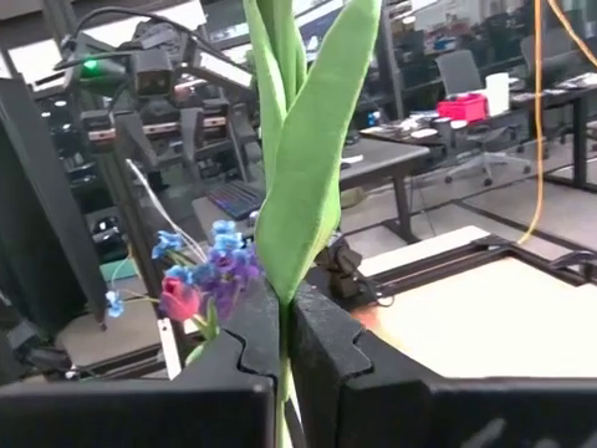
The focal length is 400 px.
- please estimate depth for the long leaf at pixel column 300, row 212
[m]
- Approx. 0.094 metres
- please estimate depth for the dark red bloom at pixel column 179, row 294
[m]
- Approx. 0.405 metres
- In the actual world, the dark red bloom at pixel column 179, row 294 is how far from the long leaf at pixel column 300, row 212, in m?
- Approx. 0.330 metres
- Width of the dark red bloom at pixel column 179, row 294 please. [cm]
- Approx. 3.9 centimetres
